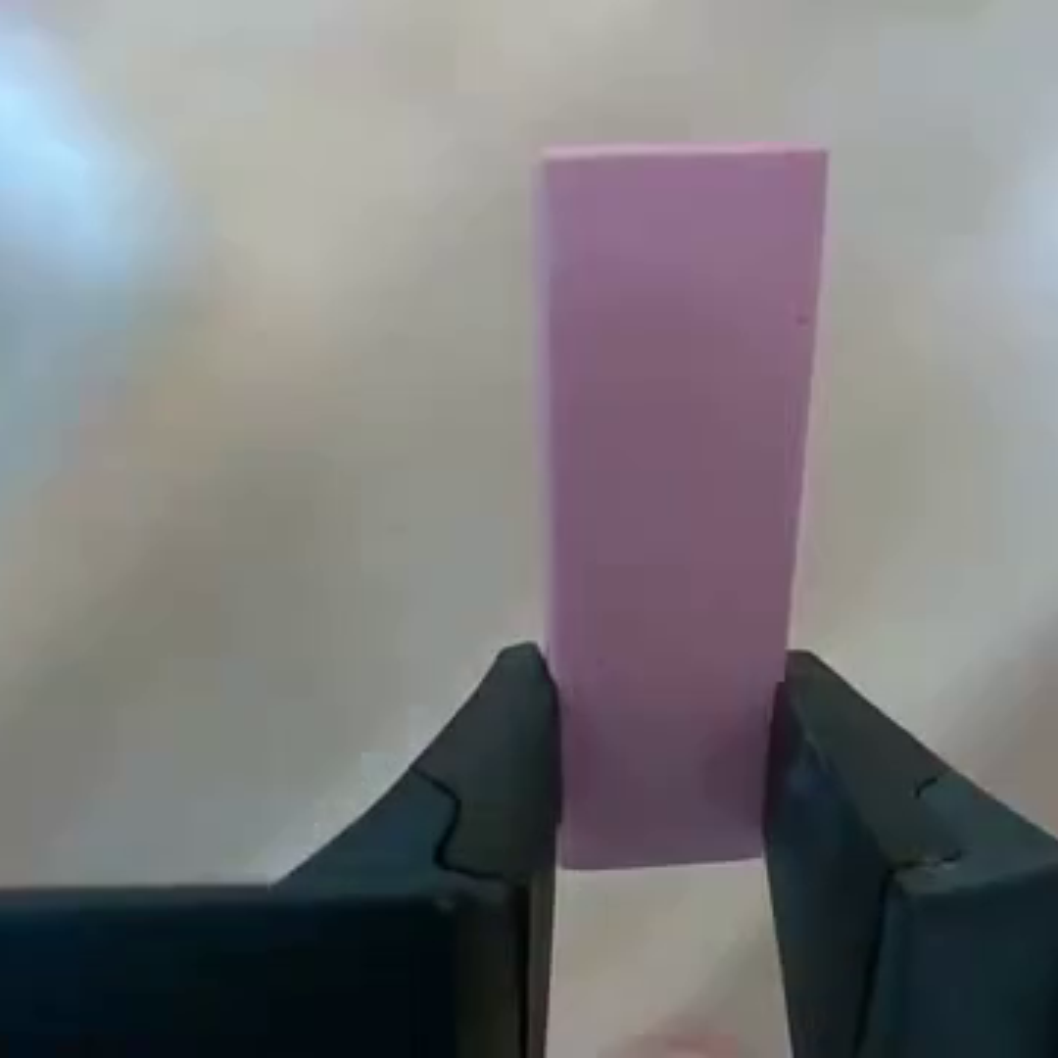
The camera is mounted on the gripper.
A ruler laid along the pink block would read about 0.07m.
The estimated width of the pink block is 0.02m.
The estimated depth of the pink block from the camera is 0.09m.
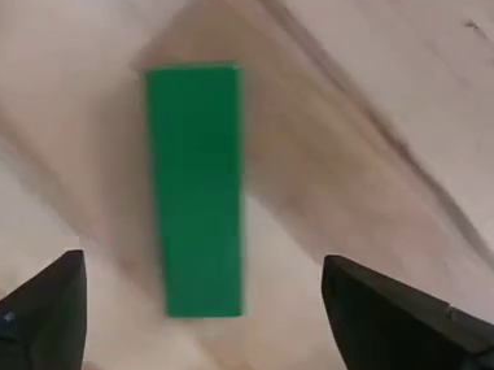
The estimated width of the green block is 0.03m.
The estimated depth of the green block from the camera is 0.12m.
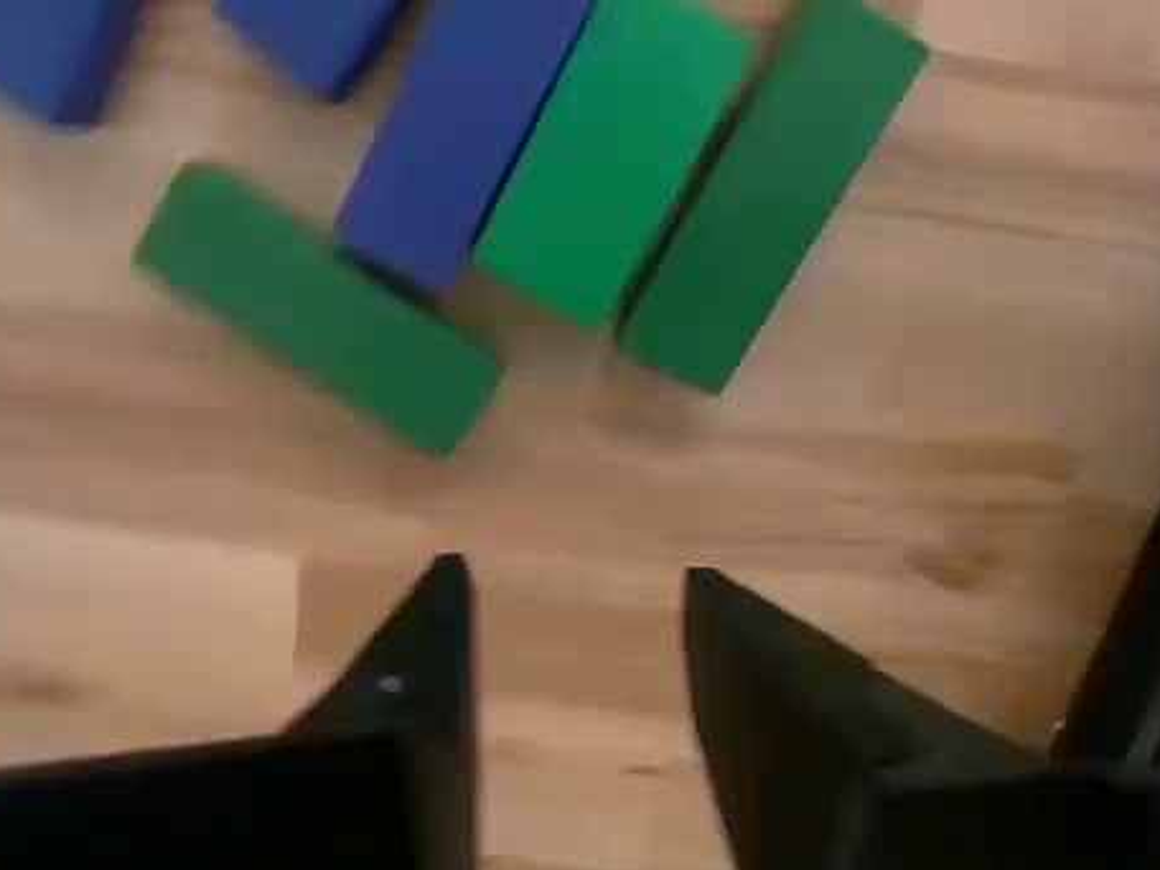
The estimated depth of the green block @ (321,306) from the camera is 0.17m.
